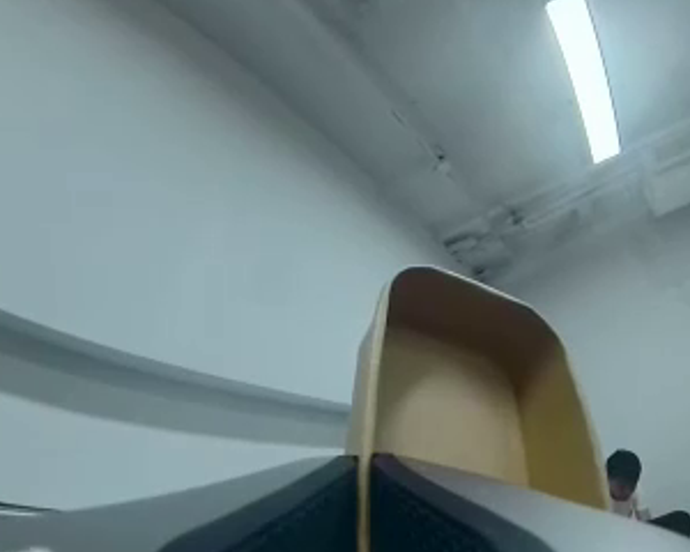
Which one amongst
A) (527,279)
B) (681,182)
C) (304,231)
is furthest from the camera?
(527,279)

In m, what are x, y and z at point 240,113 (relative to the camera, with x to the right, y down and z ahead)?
(-0.490, -0.753, 1.523)

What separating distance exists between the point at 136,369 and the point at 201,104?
3.518ft

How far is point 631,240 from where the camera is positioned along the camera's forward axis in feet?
8.03

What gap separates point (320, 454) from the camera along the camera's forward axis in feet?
4.26

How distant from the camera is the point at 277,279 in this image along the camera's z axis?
1.31 meters

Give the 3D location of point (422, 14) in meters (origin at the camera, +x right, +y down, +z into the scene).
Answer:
(0.391, -1.417, 1.615)

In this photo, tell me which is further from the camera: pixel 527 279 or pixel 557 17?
pixel 527 279

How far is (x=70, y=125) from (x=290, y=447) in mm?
1318

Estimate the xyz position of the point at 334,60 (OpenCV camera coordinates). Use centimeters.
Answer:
(-6.9, -116.0, 172.6)

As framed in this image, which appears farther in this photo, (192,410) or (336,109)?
(336,109)

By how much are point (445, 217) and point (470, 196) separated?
294mm

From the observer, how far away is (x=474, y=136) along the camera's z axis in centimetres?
224.4

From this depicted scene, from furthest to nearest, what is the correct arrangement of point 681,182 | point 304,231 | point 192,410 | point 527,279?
point 527,279, point 681,182, point 304,231, point 192,410

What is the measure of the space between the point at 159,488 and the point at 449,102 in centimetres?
241.4

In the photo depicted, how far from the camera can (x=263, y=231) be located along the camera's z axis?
1351mm

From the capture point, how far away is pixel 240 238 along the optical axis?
1.25 metres

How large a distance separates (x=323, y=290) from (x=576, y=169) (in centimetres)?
237.0

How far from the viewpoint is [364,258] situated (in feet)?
6.02

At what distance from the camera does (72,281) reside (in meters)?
0.76

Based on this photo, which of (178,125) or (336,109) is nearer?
(178,125)

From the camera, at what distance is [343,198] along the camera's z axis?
1930 mm

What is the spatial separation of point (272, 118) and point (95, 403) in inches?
58.78
